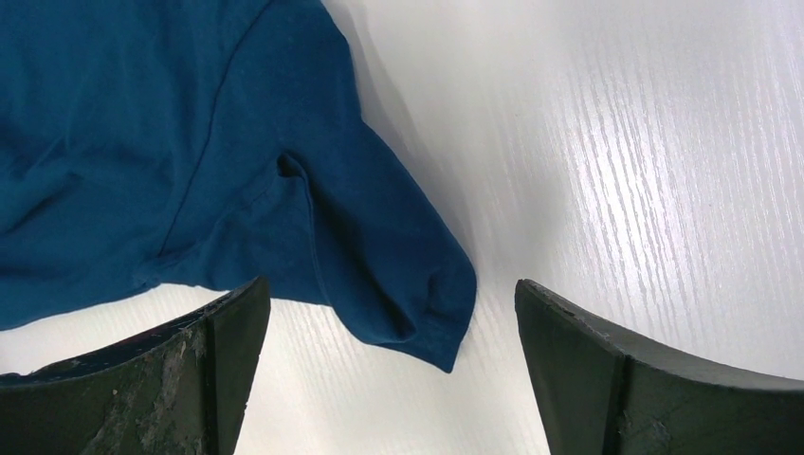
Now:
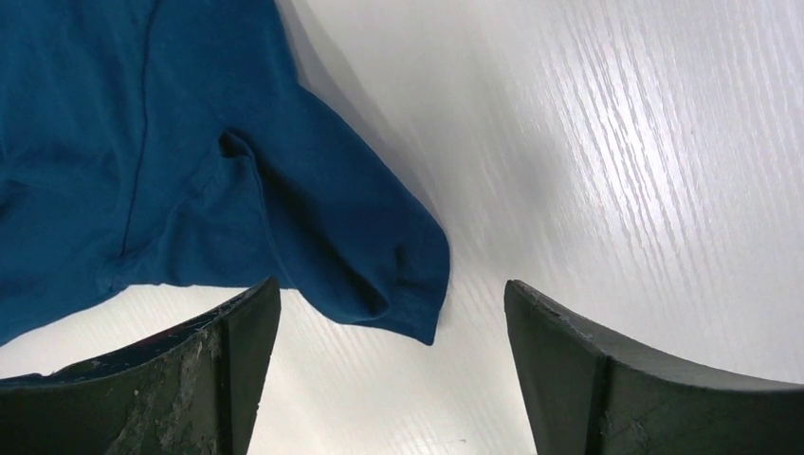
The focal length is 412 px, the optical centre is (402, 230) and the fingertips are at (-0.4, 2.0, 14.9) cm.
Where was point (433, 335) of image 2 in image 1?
[452, 364]
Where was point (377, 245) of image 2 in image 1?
[413, 274]
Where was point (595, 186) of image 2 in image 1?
[618, 242]
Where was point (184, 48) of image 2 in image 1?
[261, 76]
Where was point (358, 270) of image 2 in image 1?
[391, 295]
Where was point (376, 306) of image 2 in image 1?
[404, 331]
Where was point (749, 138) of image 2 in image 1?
[760, 217]
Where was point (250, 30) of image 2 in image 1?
[323, 68]
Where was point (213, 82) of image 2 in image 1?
[281, 109]
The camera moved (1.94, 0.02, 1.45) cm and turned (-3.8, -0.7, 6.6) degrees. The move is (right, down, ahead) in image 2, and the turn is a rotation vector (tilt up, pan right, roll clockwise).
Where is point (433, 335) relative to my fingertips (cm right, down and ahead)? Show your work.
In image 1: (452, 364)
Lens distortion: small
Without the rotation = (452, 364) rotated by (3.8, 0.7, -6.6) degrees = (469, 328)
Parallax in x = 469 - 433 = 36 px
Pixels from centre = 469 - 402 = 67 px
Depth = (focal length · move right - pixels from centre · move ahead) / parallax = (412 · 1.94 - 67 · 1.45) / 36 = (799.28 - 97.15) / 36 = 702.13 / 36 = 19.5 cm
Right of the camera = (x - centre x) · depth / focal length = (433 - 402) · 19.5 / 412 = 1.5 cm
Down from the camera = (y - centre y) · depth / focal length = (335 - 230) · 19.5 / 412 = 5.0 cm
Offset = (right, down, depth) - fingertips = (1.5, 5.0, 19.5) - (-0.4, 2.0, 14.9) = (1.9, 3.0, 4.6) cm
If I closed now, would that point be between the fingertips? no
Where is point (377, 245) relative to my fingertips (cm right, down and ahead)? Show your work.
In image 1: (413, 274)
Lens distortion: small
Without the rotation = (413, 274) rotated by (3.8, 0.7, -6.6) degrees = (421, 245)
Parallax in x = 421 - 377 = 44 px
Pixels from centre = 421 - 402 = 19 px
Depth = (focal length · move right - pixels from centre · move ahead) / parallax = (412 · 1.94 - 19 · 1.45) / 44 = (799.28 - 27.55) / 44 = 771.73 / 44 = 17.5 cm
Right of the camera = (x - centre x) · depth / focal length = (377 - 402) · 17.5 / 412 = -1.1 cm
Down from the camera = (y - centre y) · depth / focal length = (245 - 230) · 17.5 / 412 = 0.6 cm
Offset = (right, down, depth) - fingertips = (-1.1, 0.6, 17.5) - (-0.4, 2.0, 14.9) = (-0.7, -1.4, 2.6) cm
If I closed now, would that point be between the fingertips? no
